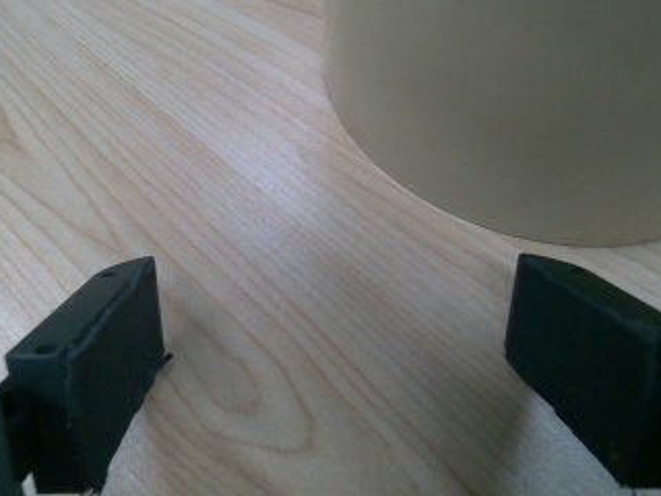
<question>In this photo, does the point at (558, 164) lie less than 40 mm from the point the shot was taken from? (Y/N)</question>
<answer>N</answer>
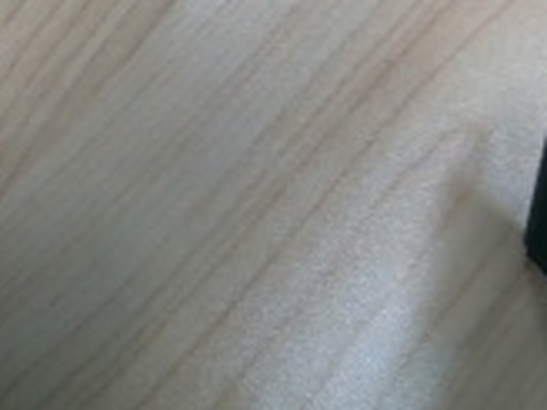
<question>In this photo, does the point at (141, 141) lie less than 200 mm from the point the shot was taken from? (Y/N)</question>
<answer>Y</answer>
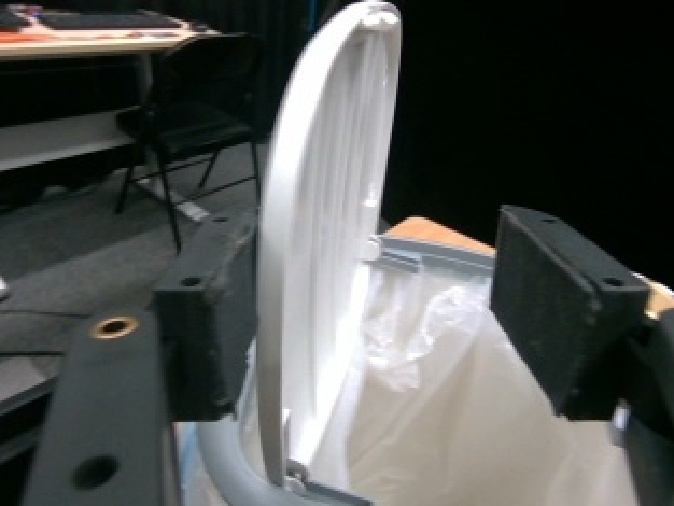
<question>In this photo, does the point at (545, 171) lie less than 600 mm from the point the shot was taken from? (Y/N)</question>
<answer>N</answer>
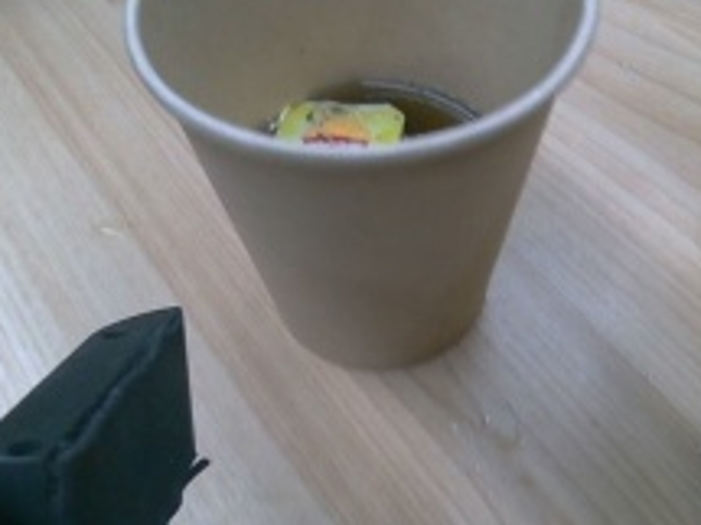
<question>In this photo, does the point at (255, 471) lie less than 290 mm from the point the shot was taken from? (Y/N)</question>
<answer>Y</answer>
